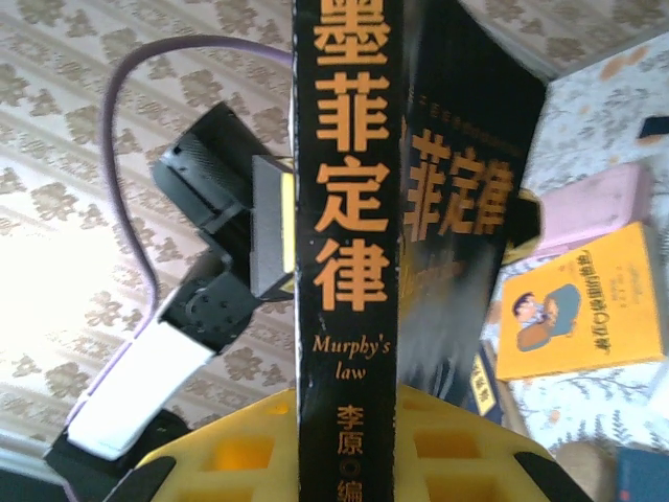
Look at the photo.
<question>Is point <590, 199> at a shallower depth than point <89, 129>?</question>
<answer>yep</answer>
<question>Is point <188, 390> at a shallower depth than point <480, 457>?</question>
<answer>nope</answer>
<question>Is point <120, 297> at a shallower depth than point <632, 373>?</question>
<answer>nope</answer>
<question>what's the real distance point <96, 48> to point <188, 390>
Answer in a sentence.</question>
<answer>That's roughly 610 mm.</answer>
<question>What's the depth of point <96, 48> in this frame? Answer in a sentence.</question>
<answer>It's roughly 664 mm from the lens.</answer>
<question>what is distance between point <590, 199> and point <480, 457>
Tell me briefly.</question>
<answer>approx 520 mm</answer>
